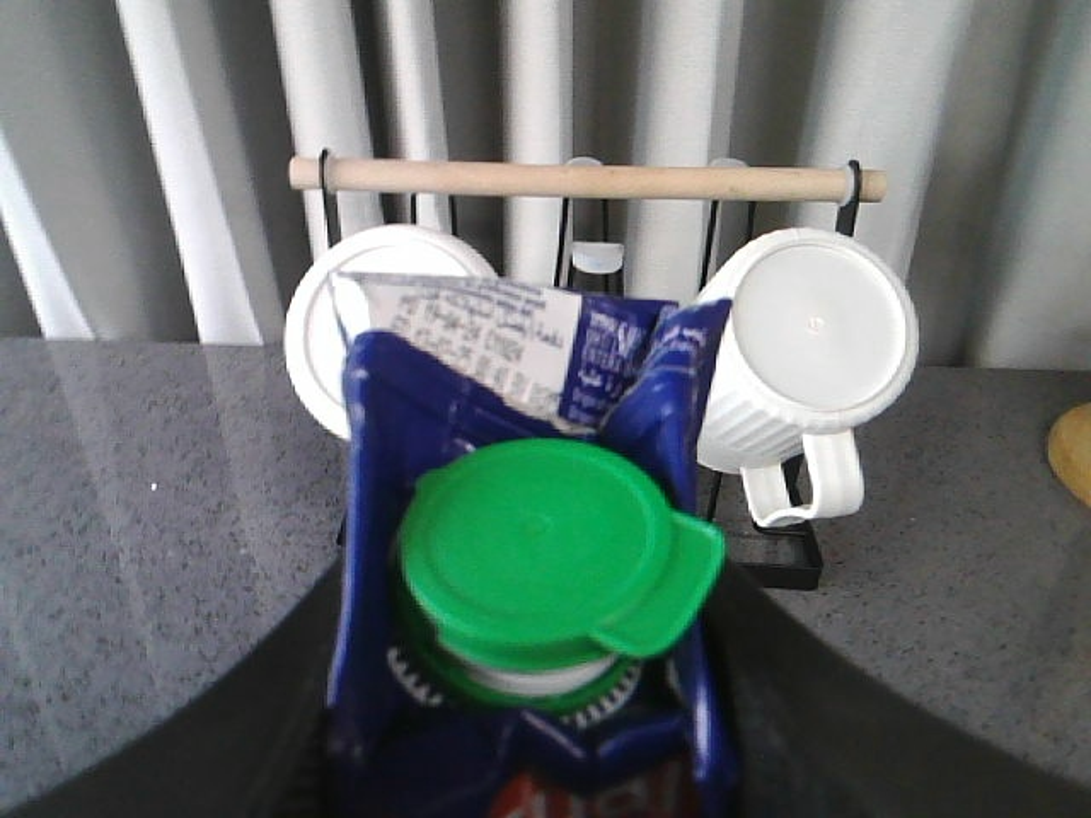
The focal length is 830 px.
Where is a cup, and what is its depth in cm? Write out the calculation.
Position in the image: (815, 357)
Opposite edges: (808, 229), (808, 518)
Apparent size = 518 − 229 = 289 px
Physical size ≈ 10.9 cm
Distance from the camera = focal length × physical size / apparent size = 830 × 10.9 / 289 = 31.3 cm
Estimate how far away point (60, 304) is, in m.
0.564
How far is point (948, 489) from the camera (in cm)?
45.7
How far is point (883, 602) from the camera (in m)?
0.384
